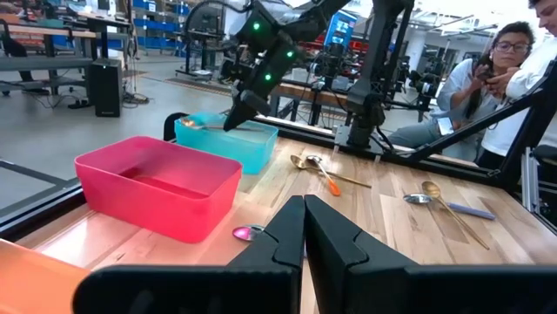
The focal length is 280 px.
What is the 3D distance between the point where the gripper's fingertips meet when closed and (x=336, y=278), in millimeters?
43

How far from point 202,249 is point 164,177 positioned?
6.76 inches

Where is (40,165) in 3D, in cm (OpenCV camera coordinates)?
(-172.6, 3.8, 200.6)

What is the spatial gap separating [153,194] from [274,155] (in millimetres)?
354

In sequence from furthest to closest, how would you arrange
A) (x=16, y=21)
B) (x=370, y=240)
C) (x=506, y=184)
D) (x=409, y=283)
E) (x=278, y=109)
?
1. (x=16, y=21)
2. (x=278, y=109)
3. (x=506, y=184)
4. (x=370, y=240)
5. (x=409, y=283)

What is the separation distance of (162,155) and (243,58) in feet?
0.720

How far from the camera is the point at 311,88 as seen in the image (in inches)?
70.40

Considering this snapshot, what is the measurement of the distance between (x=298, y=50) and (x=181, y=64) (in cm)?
554.4

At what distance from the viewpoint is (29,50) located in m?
3.333

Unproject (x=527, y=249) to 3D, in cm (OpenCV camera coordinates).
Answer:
(40.1, 14.6, 45.3)

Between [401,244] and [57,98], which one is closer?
[401,244]

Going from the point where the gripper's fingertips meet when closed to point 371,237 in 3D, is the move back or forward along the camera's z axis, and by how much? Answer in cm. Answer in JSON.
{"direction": "back", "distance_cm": 3.9}

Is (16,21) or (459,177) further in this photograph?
(16,21)

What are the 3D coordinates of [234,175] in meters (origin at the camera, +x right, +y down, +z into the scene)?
(-0.061, 0.021, 0.377)

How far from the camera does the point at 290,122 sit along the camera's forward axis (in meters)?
0.856

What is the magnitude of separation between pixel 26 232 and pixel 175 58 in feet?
18.847

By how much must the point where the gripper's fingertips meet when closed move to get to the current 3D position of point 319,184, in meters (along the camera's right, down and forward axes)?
(0.066, 0.028, 0.435)

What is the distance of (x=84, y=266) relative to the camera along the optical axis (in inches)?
11.07

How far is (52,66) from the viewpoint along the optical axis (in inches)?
120.58

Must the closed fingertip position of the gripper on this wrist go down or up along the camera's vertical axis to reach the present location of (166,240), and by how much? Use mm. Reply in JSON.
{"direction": "down", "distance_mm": 77}

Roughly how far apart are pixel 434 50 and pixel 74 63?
4189 mm

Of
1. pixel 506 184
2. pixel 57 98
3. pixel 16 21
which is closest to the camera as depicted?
pixel 506 184

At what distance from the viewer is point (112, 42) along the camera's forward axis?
12.905 feet

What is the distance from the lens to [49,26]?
292.7 cm

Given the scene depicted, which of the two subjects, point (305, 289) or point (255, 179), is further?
point (255, 179)

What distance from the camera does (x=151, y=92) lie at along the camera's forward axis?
4.299 metres

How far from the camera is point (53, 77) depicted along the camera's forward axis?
344.1 cm
